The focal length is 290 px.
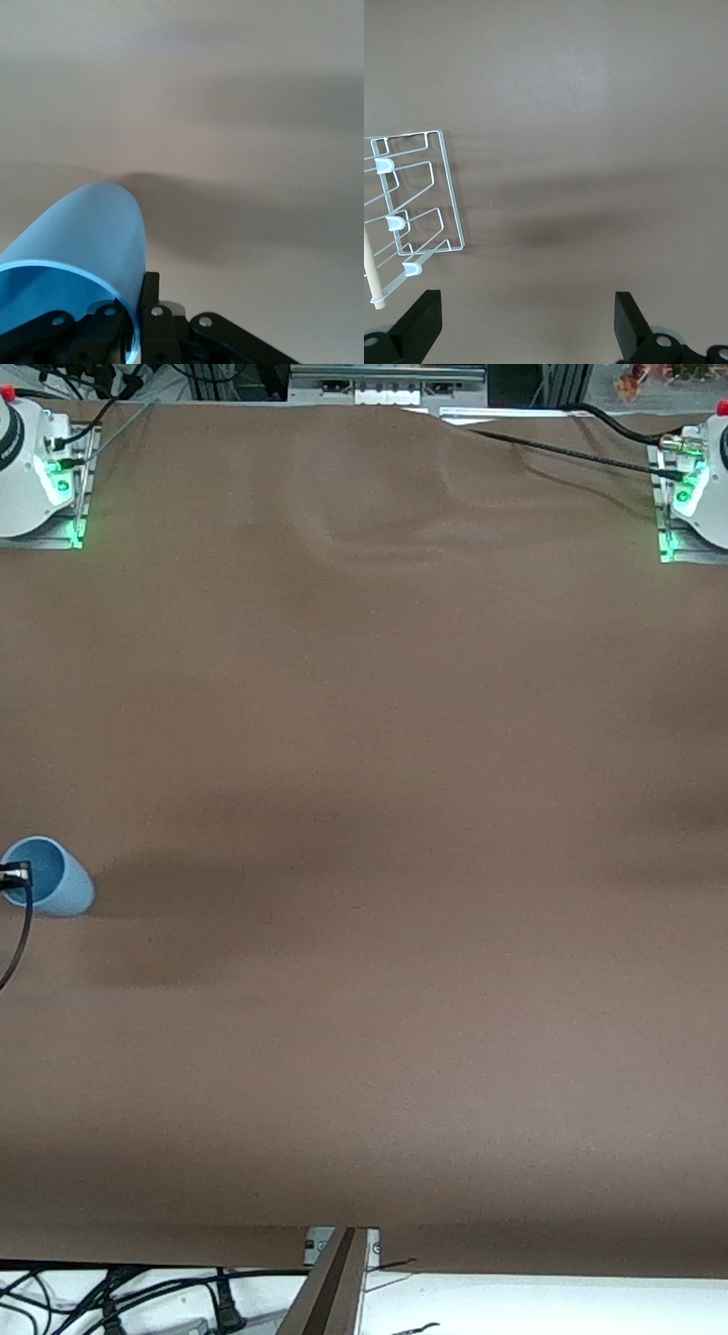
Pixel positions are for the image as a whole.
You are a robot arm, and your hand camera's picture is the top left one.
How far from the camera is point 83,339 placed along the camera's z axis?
92 mm

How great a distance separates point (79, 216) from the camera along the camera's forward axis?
14.4 centimetres

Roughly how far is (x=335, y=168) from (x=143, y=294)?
163 mm

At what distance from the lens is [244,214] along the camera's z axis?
23.8 centimetres

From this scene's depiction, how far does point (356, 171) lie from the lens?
0.215 meters

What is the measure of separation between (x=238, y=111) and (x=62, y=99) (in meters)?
0.130

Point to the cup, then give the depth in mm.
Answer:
(85, 228), 136 mm

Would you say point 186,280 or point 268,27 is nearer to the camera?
point 268,27

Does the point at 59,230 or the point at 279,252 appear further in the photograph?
the point at 279,252

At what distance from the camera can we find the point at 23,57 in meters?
0.204

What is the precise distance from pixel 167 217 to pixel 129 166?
2.13 inches

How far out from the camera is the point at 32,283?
0.538 feet

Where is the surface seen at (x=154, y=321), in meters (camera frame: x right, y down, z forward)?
(-0.011, 0.053, 0.110)

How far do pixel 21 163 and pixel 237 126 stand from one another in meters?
0.180

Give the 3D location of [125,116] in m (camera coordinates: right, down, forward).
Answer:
(-0.042, -0.049, 0.215)

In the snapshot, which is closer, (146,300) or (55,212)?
(146,300)

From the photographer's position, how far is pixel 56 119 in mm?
222

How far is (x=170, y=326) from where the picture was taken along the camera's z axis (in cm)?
10.8
